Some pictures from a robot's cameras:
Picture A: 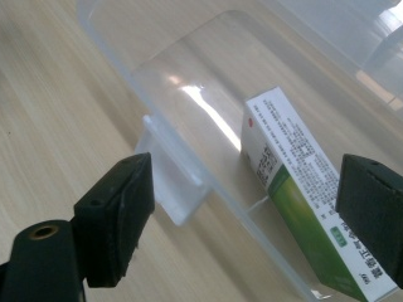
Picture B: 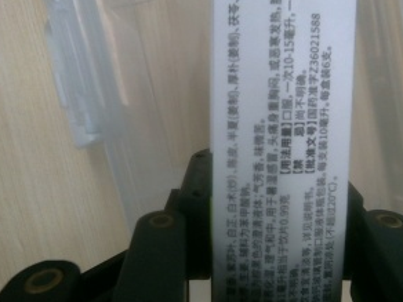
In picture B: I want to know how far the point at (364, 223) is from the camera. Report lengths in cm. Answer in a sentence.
From the look of it, the point at (364, 223) is 7.1 cm from the camera.

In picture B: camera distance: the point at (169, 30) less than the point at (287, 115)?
no

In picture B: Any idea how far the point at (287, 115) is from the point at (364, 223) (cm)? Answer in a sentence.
A straight line from the point at (287, 115) to the point at (364, 223) would be 3.4 cm long.

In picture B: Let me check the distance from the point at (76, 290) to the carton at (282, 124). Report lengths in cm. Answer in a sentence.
Measured in 3D, the distance from the point at (76, 290) to the carton at (282, 124) is 5.4 cm.

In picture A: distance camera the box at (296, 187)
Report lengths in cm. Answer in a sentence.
The range from the camera to the box at (296, 187) is 16.7 cm.

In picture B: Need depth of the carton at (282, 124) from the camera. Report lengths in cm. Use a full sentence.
The distance between the camera and the carton at (282, 124) comes out to 6.6 cm.

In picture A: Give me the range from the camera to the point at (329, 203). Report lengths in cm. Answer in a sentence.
The estimated depth of the point at (329, 203) from the camera is 15.8 cm.

